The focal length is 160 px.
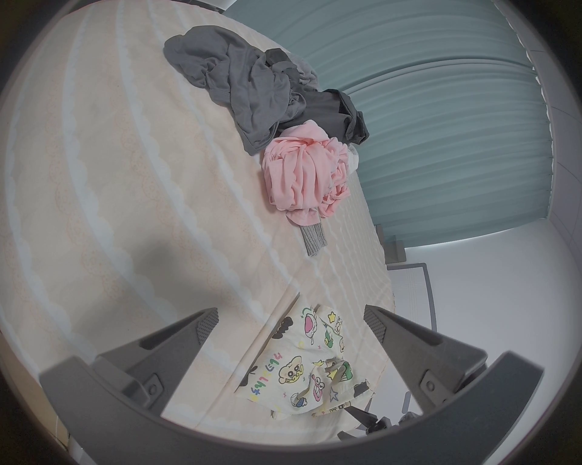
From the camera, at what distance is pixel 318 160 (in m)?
0.223

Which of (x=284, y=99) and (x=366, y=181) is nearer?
(x=284, y=99)

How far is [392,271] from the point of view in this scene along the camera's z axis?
1.454 metres

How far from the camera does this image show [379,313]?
75mm

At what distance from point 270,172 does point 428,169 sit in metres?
1.587

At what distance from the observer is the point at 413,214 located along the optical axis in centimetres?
136.7

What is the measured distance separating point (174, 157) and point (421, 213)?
1.886 m

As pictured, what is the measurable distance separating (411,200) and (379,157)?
54.5 cm

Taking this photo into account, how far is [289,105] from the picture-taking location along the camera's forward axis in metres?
0.233

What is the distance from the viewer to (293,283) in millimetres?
269

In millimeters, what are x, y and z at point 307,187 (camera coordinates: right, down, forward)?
(25, -67, 229)

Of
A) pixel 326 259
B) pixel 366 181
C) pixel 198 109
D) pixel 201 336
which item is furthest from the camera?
pixel 366 181

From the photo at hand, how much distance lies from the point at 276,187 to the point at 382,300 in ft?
3.331

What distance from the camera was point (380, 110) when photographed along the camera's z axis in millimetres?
965

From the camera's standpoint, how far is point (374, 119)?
102.9 centimetres

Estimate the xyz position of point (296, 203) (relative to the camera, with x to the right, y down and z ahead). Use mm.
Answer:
(8, -41, 226)

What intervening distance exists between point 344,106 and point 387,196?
1393 millimetres

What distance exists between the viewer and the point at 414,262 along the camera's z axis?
139.4cm

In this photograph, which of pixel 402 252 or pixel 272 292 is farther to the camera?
pixel 402 252

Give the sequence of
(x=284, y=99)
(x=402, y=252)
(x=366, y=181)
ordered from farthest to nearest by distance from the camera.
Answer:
1. (x=402, y=252)
2. (x=366, y=181)
3. (x=284, y=99)

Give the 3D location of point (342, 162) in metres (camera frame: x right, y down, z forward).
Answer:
(0.109, -0.149, 0.308)

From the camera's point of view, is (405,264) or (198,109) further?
(405,264)

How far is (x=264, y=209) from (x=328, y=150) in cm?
14.9
